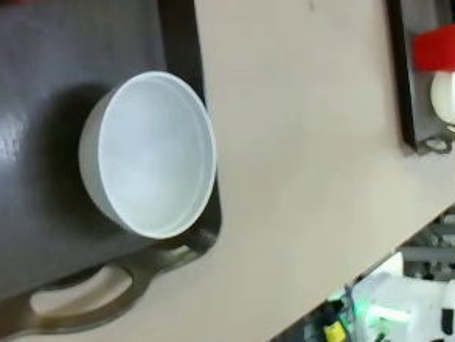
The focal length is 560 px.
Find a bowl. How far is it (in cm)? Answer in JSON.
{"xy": [146, 139], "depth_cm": 43.0}
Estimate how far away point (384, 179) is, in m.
0.873
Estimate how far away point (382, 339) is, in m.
1.161
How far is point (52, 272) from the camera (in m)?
0.386
